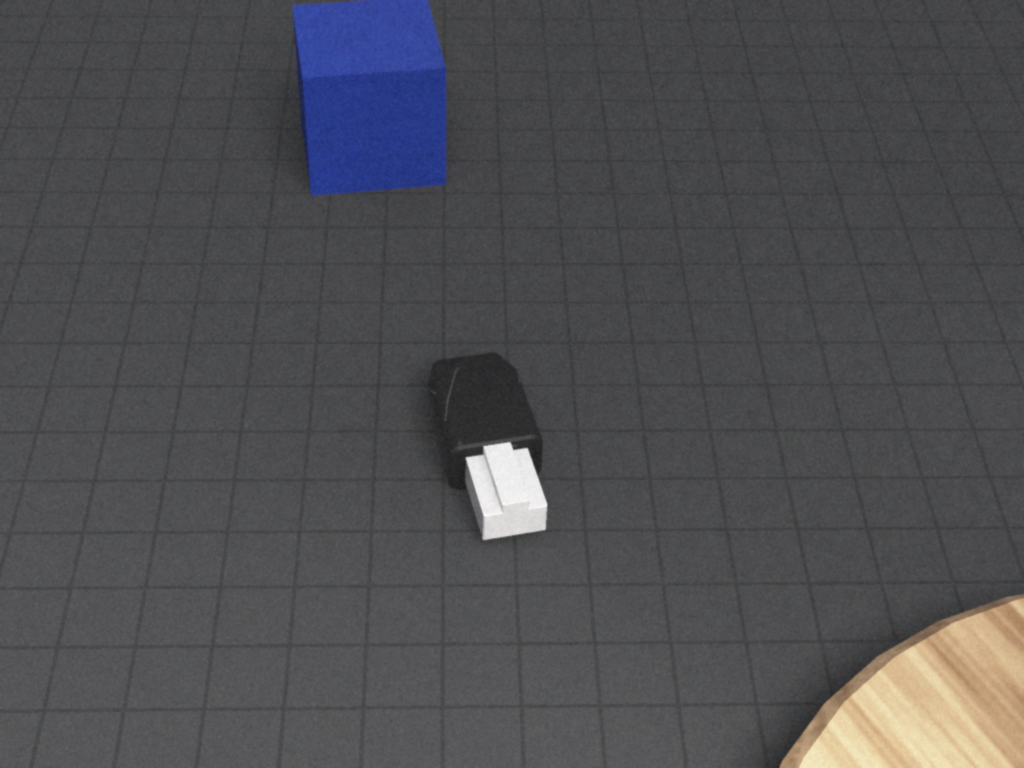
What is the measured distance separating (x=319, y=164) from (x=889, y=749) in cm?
18.7

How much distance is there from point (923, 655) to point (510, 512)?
0.245 feet

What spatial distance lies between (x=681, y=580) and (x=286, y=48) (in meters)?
0.197

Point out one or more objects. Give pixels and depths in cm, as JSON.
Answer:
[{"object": "plug", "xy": [488, 441], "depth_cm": 29.8}]

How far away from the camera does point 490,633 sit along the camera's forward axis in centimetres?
27.9

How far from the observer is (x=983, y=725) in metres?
0.251

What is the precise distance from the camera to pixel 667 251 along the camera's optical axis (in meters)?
0.359

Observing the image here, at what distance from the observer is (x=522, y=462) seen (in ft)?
0.975

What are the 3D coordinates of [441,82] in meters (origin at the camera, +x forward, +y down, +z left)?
(0.357, -0.066, 0.015)

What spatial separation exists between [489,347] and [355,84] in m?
0.067

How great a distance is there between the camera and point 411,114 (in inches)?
14.20

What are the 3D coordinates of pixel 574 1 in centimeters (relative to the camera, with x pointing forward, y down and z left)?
(43.8, -10.3, -1.7)

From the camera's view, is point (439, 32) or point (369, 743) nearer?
point (369, 743)

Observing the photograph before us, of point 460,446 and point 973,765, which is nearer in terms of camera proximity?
point 973,765

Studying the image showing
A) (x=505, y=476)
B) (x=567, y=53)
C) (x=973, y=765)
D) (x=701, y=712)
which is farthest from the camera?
(x=567, y=53)

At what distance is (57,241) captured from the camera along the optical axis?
1.169 ft

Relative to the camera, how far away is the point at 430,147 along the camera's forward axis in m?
0.368

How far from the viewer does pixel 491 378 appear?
310mm
